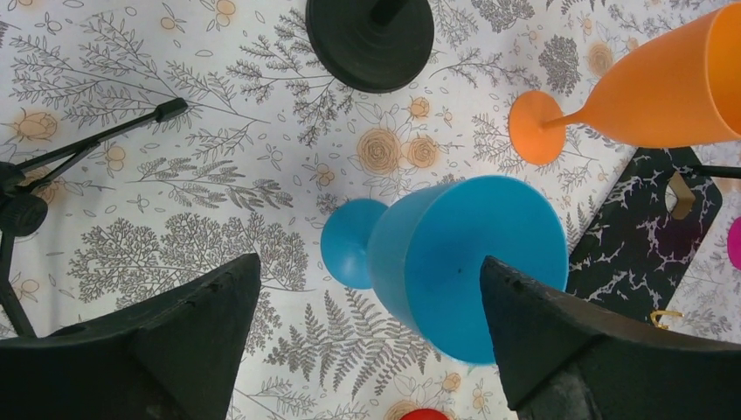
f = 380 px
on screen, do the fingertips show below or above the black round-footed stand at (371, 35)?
below
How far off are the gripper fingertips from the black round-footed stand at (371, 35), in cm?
21.8
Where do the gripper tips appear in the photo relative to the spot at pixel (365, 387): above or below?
above
